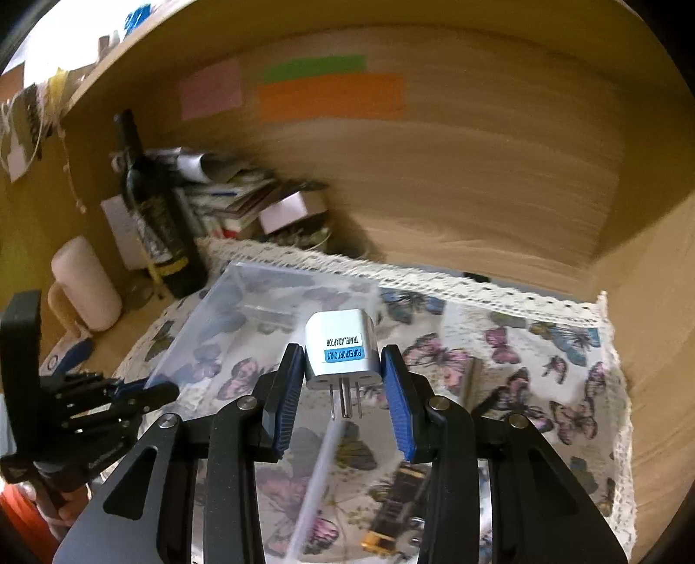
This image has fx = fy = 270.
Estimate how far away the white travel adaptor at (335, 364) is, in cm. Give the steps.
Real size ≈ 3.1 cm
Opposite edges: (306, 366), (379, 362)
Apparent size = √((379 - 306)² + (366 - 362)²) = 73 px
Depth = focal length · real size / apparent size = 270 · 3.1 / 73 = 11.5 cm
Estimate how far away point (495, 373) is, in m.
0.239
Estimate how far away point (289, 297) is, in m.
0.334
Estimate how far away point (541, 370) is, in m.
0.227
